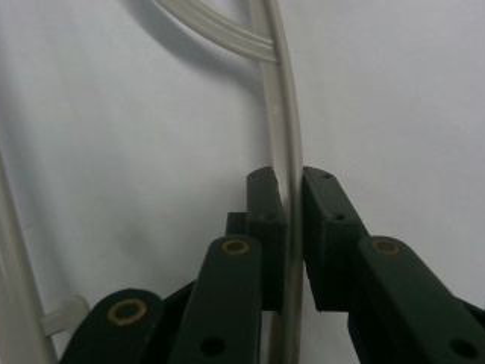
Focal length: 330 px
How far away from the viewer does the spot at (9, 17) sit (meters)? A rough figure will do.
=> Looks like 0.13 meters.
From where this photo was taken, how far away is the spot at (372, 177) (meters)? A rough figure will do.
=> About 0.12 meters from the camera.
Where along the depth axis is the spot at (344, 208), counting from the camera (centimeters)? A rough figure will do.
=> About 8 centimeters from the camera.
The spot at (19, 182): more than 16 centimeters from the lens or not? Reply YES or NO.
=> NO
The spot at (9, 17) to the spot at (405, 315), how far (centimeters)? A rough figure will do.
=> About 16 centimeters apart.
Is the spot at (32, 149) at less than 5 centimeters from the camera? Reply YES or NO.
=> NO
